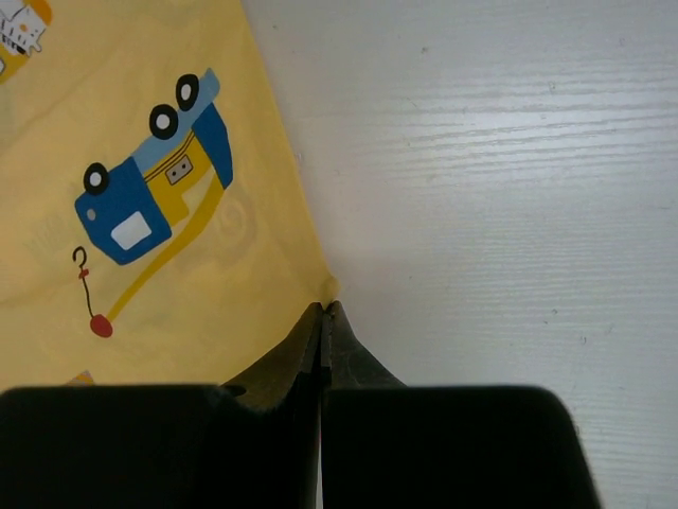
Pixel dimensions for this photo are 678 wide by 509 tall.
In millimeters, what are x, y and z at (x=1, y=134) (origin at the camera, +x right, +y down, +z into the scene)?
(-187, -68, 228)

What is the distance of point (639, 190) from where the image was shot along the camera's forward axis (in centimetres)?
17.9

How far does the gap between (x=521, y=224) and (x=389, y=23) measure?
110 millimetres

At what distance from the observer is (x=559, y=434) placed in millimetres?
31

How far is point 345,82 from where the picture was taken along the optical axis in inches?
7.77

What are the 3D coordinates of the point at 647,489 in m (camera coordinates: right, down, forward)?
(0.139, 0.105, 0.188)

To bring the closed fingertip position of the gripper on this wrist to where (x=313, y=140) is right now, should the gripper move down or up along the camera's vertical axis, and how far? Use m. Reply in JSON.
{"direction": "up", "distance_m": 0.076}

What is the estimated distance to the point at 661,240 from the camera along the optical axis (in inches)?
7.03

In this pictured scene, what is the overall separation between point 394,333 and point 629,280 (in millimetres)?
106

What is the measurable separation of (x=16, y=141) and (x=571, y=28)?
0.930 feet

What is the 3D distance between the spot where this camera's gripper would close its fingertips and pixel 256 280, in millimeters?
67

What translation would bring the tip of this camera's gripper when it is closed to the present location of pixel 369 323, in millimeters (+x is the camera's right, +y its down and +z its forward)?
(19, 13, 55)

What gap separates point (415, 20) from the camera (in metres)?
0.19

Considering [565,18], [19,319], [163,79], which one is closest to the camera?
[565,18]

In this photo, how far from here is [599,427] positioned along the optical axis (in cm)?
19.0

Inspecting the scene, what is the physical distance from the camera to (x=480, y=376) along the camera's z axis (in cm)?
19.7

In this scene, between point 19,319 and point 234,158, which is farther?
point 19,319

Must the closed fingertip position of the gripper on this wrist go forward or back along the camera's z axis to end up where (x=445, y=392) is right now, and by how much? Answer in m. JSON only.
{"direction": "back", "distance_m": 0.116}

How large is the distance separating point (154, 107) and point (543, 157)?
7.35 inches

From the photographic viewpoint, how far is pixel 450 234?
0.19 m

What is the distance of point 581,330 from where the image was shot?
18.7 cm

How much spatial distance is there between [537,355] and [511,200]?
0.236ft

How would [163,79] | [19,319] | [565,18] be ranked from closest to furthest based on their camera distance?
[565,18]
[163,79]
[19,319]

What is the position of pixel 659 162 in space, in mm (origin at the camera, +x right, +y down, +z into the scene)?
(136, -41, 177)

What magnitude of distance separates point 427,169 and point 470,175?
0.065 ft

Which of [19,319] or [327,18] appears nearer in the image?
[327,18]
